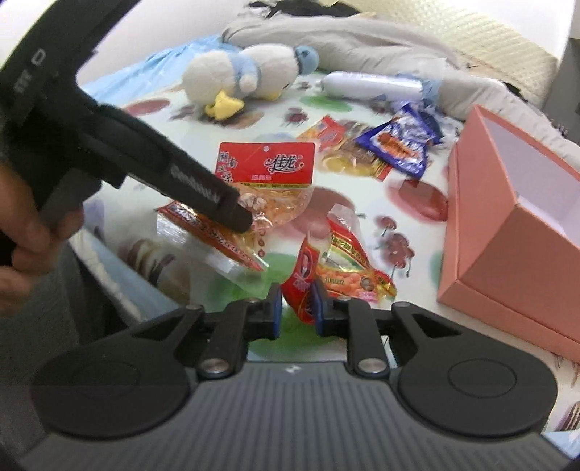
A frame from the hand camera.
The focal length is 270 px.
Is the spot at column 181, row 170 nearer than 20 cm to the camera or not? Yes
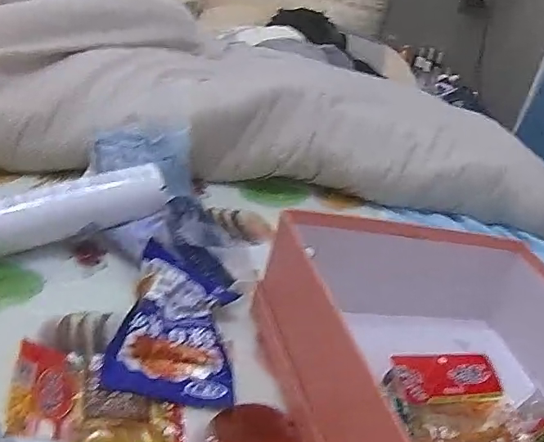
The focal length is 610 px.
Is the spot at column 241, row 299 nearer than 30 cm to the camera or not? No
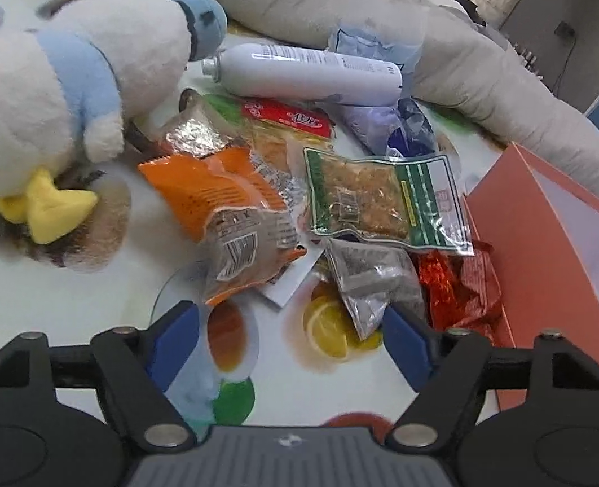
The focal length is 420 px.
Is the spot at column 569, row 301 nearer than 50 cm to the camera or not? Yes
